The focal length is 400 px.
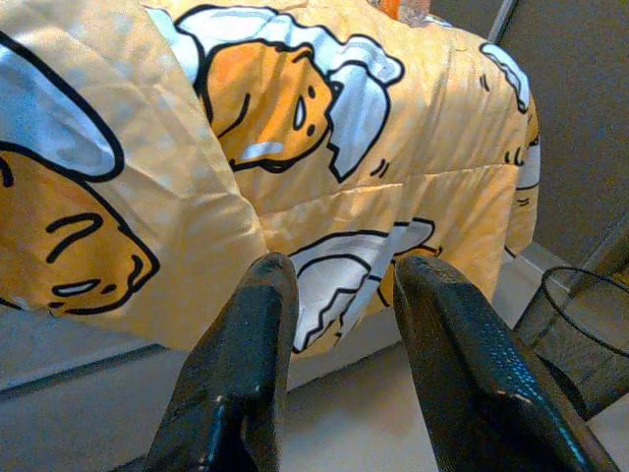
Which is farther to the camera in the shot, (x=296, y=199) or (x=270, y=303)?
(x=296, y=199)

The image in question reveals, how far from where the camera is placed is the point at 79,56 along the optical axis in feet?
0.761

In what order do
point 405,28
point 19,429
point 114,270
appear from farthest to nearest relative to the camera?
1. point 405,28
2. point 19,429
3. point 114,270

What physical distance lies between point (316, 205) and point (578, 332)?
0.577 metres

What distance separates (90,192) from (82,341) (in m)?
0.179

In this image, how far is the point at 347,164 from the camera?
41.7cm

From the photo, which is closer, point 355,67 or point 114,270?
point 114,270

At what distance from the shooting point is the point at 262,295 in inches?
2.92

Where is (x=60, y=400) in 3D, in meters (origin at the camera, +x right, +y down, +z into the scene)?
(-0.254, 0.167, 0.396)

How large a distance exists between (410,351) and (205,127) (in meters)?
0.235

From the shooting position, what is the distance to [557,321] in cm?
73.0

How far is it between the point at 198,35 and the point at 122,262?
0.603 feet

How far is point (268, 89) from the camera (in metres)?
0.341

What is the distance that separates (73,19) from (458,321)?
26.9cm

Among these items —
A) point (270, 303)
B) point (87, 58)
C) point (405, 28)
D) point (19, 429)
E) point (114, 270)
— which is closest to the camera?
point (270, 303)

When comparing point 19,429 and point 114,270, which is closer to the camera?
point 114,270

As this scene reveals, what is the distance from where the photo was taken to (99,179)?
0.851 ft

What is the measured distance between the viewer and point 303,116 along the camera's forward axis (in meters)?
0.364

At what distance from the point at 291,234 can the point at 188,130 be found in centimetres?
17.3

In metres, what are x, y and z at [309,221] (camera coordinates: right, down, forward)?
(-0.007, -0.011, 0.419)

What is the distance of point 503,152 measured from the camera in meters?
0.579

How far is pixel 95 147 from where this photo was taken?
0.819ft

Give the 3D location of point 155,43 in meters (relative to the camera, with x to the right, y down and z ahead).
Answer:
(-0.105, -0.123, 0.259)
